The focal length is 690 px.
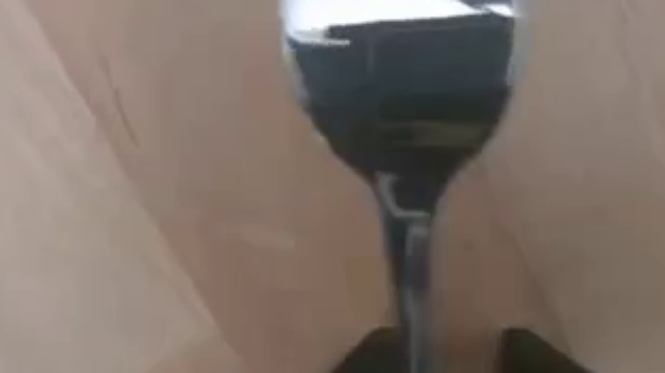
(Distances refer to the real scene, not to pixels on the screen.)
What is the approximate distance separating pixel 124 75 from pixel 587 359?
2.90 inches

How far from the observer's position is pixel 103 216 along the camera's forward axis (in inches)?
3.83

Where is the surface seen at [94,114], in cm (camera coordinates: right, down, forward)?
(-3.1, -0.9, 9.5)

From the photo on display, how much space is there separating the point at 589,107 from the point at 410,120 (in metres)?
0.024

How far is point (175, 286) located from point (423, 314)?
0.035 metres

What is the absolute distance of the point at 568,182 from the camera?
89mm

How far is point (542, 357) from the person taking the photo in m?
0.091

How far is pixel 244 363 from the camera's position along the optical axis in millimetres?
98

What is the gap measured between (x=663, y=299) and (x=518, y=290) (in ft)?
0.065

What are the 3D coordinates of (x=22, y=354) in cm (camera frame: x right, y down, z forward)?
(-4.6, 2.5, 10.2)

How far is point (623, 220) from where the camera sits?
89mm

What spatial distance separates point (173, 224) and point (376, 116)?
33 millimetres

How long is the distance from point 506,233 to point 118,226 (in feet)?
0.174

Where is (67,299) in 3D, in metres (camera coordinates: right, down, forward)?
(-0.038, 0.016, 0.100)

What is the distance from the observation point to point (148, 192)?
96 millimetres

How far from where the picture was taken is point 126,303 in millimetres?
99

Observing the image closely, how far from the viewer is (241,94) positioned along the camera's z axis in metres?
0.092

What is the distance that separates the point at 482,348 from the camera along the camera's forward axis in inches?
3.58
